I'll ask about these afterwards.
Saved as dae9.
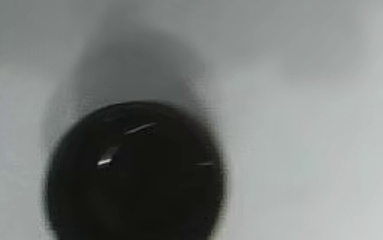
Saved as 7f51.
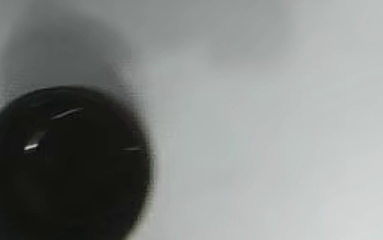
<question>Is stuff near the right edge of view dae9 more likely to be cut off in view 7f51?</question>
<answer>no</answer>
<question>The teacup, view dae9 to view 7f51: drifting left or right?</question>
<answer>left</answer>
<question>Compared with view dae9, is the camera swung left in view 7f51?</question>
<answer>no</answer>
